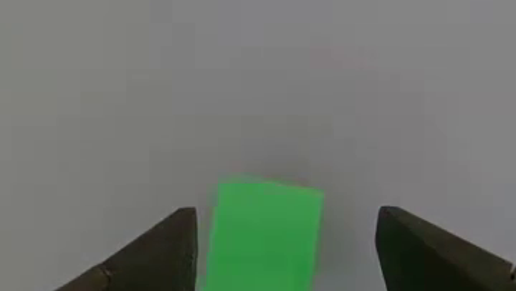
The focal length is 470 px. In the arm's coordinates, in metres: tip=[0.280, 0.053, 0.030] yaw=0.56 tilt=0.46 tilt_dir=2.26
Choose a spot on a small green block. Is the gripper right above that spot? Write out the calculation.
Small green block: pixel (263, 251)
Where the gripper would land: (288, 225)
Gap right in the image ≈ -0.005 m
Gap up in the image ≈ -0.006 m
Image right, in the arm's axes = (cos(yaw), sin(yaw)) = (cos(0.56), sin(0.56)) = (0.847, 0.531)
Image up, in the arm's axes = (-sin(yaw), cos(yaw)) = (-0.531, 0.847)
Move = gap right × image right + gap up × image up = -0.005 × (0.847, 0.531) + (-0.006) × (-0.531, 0.847) = (-0.001, -0.008) m
Target = tip + move = (0.280, 0.053) + (-0.001, -0.008) = (0.279, 0.045) m
Length of the move = √((-0.001)² + (-0.008)²) = 0.008 m
Lined up (within 0.02 m)? 0.008 < 0.02, so yes
